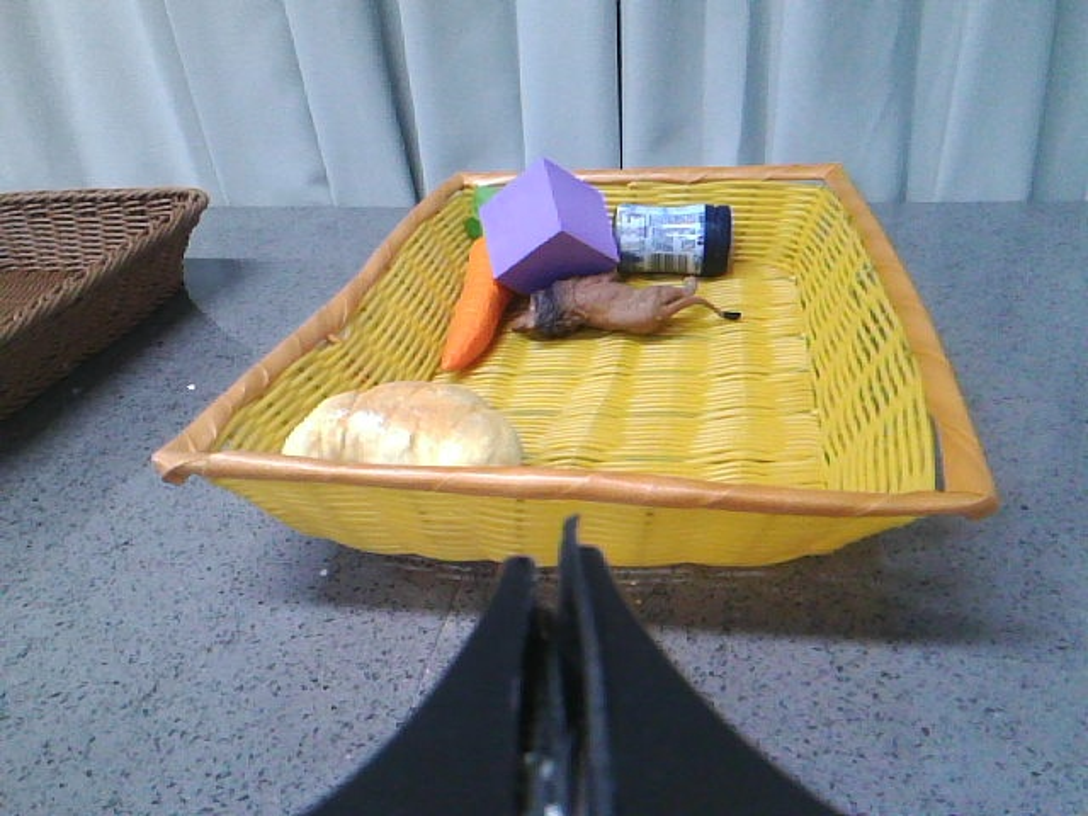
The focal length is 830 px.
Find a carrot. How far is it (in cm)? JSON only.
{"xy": [481, 305], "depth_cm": 50.6}
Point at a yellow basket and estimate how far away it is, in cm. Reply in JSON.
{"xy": [791, 432], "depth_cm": 41.2}
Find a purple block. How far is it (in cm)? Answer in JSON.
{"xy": [546, 221], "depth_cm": 49.5}
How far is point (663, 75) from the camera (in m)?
0.69
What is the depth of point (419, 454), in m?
0.33
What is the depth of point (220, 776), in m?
0.28
